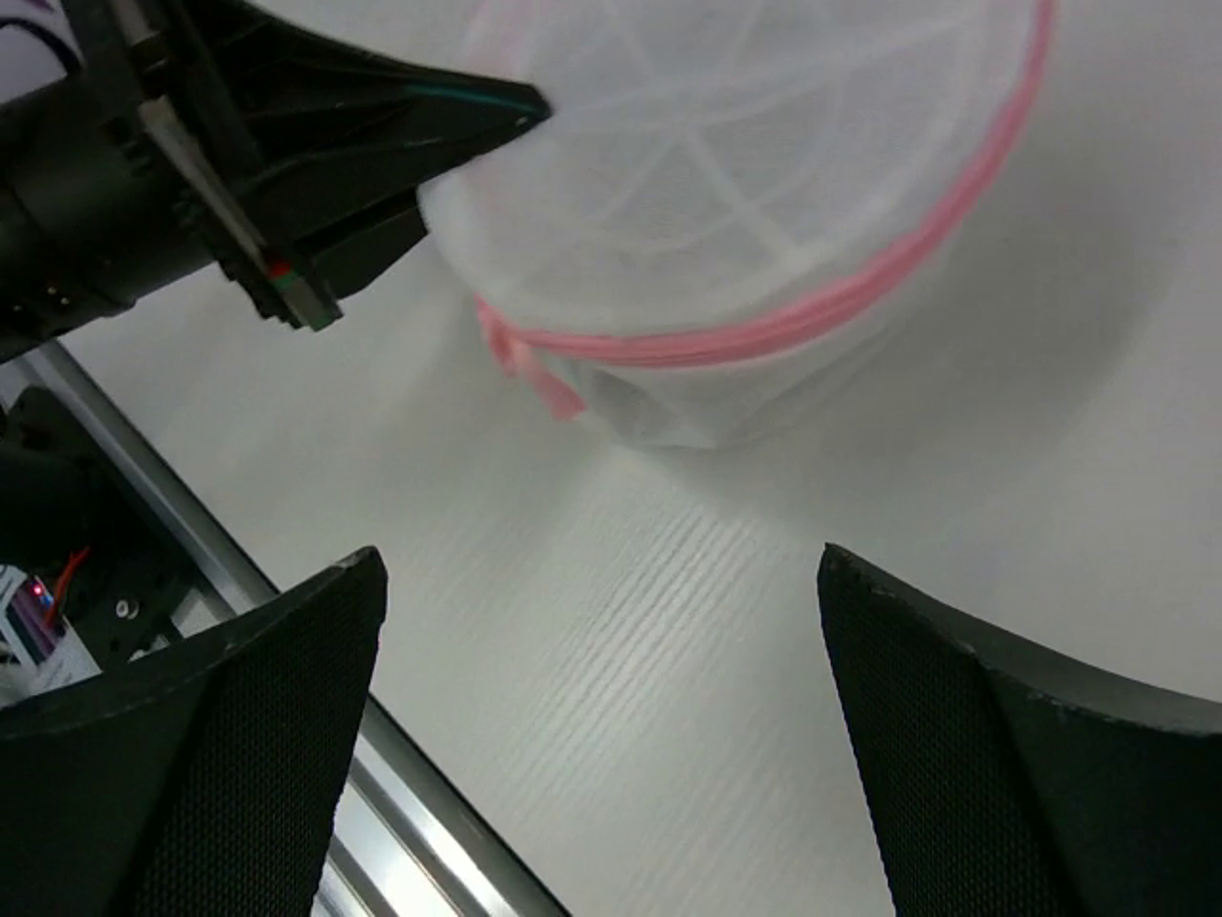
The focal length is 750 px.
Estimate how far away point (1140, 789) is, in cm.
5.9
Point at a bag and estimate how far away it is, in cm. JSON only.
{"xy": [766, 132], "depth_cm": 18.3}
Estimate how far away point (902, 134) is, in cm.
16.9
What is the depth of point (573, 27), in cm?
21.5
